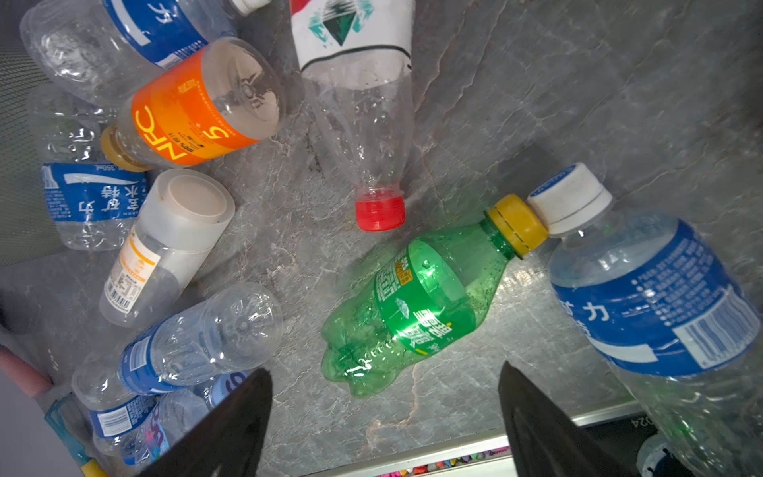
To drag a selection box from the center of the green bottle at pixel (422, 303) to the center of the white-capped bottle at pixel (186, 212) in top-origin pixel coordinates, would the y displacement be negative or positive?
negative
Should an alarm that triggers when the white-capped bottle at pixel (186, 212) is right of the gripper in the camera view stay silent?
yes
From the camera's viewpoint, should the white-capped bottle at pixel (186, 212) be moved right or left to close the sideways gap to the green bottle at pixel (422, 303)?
right
